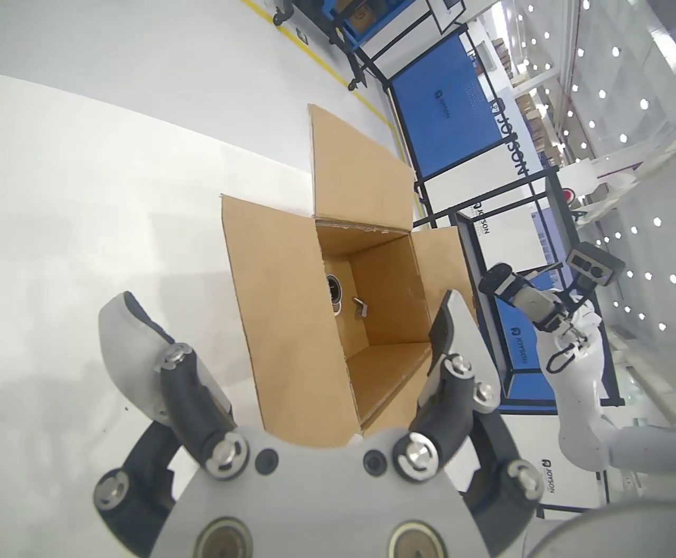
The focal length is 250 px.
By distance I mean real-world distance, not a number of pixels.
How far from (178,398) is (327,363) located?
0.180 metres

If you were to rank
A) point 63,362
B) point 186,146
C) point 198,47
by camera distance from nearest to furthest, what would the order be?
point 63,362, point 186,146, point 198,47

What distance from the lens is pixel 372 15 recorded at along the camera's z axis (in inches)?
92.19

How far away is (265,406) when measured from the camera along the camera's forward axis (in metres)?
0.168

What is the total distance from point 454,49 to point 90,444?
4097 millimetres

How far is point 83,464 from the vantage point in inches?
7.93

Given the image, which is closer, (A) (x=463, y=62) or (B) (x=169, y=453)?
(B) (x=169, y=453)

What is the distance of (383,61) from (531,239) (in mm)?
2628

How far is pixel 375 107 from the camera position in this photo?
2.779 metres

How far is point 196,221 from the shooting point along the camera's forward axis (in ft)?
1.121

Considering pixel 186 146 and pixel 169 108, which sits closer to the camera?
pixel 186 146

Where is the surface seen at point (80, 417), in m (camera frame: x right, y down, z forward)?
(-0.218, 0.120, 0.209)

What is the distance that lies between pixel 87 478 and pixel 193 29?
5.876 ft

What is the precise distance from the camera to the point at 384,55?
2800 millimetres

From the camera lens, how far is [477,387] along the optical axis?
0.079 metres

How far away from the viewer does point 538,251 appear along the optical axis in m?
2.453

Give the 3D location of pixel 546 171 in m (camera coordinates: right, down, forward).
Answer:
(0.745, -0.373, 0.796)
